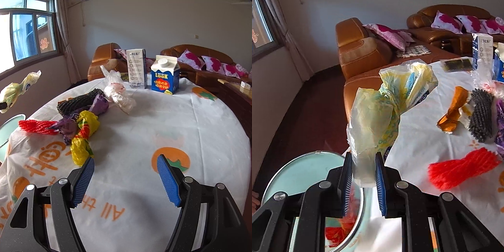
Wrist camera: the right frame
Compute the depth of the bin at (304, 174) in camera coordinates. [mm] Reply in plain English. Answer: 304 mm or so.
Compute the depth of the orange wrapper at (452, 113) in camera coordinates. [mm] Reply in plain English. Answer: 253 mm or so.
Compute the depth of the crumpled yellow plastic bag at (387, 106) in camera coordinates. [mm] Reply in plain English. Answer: 133 mm or so.
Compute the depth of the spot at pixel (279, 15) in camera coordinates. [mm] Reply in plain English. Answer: 1404 mm or so.
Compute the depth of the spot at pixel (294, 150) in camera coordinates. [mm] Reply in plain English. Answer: 1268 mm or so.
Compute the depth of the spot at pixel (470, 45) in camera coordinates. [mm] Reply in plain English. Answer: 1568 mm or so.
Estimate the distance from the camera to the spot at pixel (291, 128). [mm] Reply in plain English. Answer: I'd say 1555 mm.
